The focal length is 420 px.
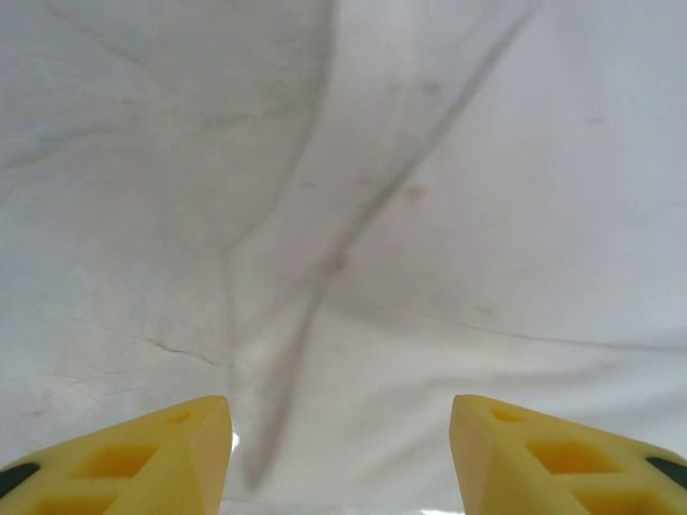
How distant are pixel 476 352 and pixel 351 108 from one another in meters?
0.093

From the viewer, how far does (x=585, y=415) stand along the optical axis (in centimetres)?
14.2

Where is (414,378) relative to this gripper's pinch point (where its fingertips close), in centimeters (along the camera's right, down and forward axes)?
(2.6, 0.6, 5.2)

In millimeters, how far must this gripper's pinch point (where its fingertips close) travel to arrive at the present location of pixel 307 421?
59

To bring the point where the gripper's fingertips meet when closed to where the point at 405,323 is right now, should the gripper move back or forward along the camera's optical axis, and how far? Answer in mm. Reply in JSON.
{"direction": "forward", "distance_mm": 51}

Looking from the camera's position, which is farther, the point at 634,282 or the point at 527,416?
the point at 634,282

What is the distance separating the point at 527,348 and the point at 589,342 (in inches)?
0.83

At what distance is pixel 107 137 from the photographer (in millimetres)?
146

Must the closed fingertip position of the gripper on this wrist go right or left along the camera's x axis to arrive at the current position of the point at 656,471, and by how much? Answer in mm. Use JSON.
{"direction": "right", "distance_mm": 45}

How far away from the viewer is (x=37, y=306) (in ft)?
0.492

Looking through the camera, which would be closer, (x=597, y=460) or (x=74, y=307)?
(x=597, y=460)

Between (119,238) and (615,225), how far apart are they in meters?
0.170

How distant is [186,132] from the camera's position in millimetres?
145

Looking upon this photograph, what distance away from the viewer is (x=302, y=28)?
5.58 inches

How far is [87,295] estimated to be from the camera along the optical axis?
149mm

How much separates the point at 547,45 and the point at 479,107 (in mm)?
30

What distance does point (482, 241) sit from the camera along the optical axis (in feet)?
0.465

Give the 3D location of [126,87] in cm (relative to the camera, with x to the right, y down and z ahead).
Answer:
(-7.3, -6.0, 14.5)

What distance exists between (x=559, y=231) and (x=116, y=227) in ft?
0.500

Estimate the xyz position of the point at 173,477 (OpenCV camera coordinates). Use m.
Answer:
(-0.025, 0.034, 0.064)

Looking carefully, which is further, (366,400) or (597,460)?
(366,400)

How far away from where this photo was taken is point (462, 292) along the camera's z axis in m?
0.143

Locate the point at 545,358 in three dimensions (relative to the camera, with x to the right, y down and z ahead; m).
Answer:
(0.071, 0.034, 0.142)

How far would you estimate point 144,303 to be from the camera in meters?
0.148

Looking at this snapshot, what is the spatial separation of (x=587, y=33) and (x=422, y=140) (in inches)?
2.53
